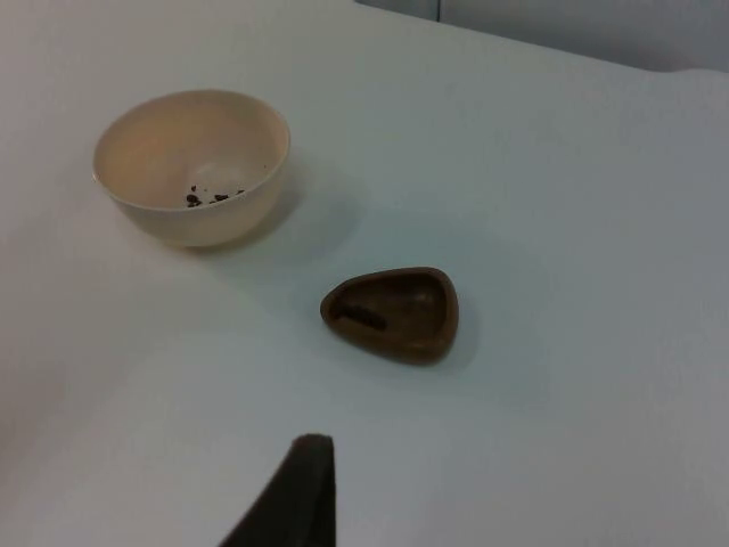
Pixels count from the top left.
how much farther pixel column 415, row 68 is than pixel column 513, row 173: 11 centimeters
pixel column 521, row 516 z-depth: 40 centimeters
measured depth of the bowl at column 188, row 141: 58 centimeters
